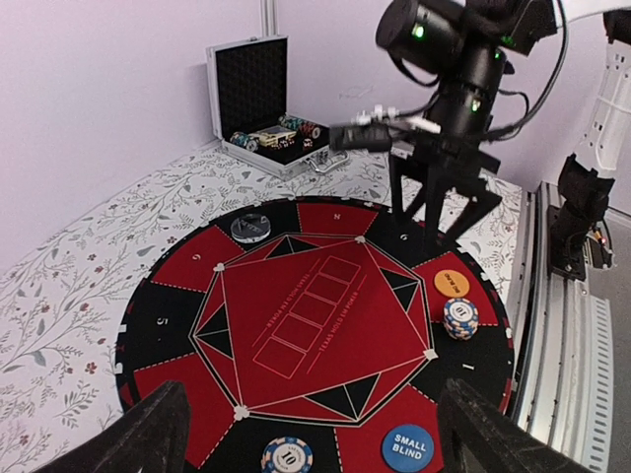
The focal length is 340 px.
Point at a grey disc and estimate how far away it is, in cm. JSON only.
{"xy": [252, 227], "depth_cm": 50.1}
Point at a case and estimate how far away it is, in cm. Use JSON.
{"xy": [246, 69], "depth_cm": 65.4}
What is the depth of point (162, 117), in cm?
63.9
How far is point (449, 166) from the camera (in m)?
0.232
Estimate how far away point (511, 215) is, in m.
0.534
